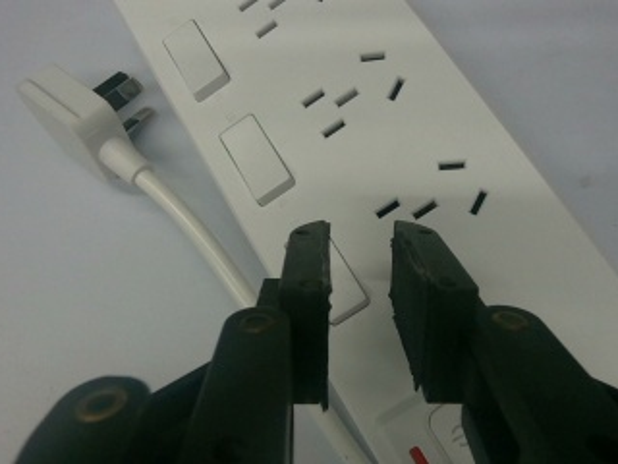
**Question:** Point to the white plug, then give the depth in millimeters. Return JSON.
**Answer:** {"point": [74, 111], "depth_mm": 143}

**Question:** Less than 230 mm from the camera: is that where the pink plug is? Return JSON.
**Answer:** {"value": null}

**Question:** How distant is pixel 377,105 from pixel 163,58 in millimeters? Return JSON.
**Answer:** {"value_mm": 78}

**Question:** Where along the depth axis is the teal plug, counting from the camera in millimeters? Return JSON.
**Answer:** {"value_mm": null}

